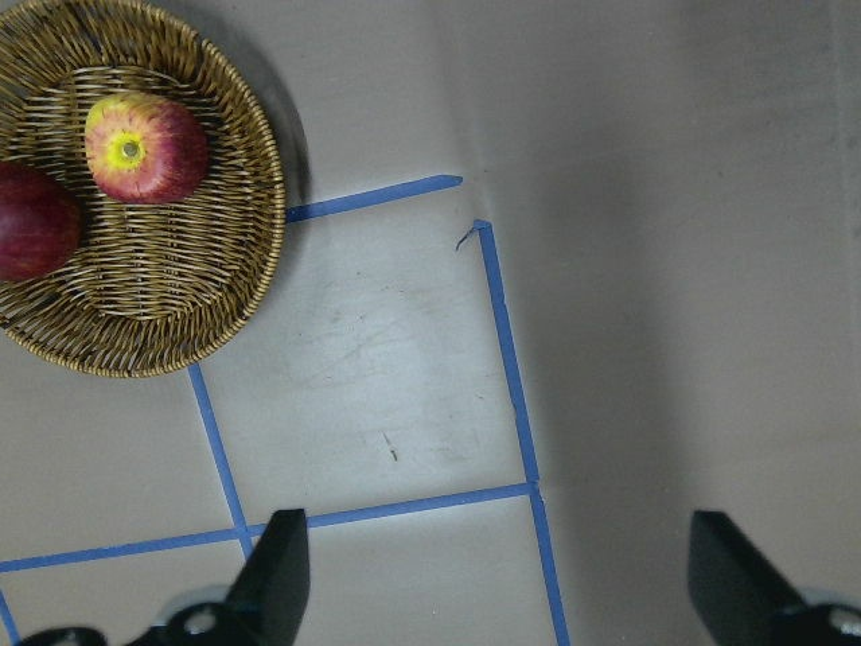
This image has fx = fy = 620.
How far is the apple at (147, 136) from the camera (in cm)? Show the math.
True span ≈ 6.5 cm
Endpoints: (147, 94), (147, 203)
Span in the image = 203 - 94 = 109 px
Depth = focal length * true span / span in the image = 620 * 6.5 / 109 = 37.0 cm
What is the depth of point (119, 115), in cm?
36.9
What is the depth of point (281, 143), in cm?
43.4
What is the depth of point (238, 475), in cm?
49.2
